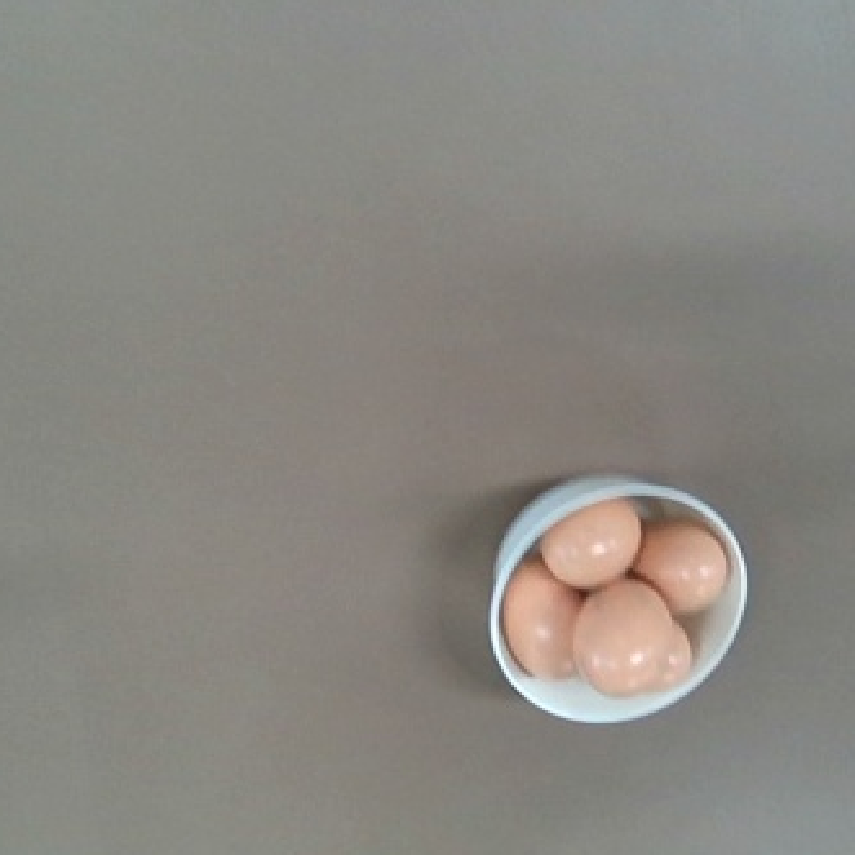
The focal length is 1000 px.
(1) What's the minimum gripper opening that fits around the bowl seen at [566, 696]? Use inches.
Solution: approx. 4.5 inches
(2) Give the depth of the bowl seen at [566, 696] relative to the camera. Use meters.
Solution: approx. 0.461 meters
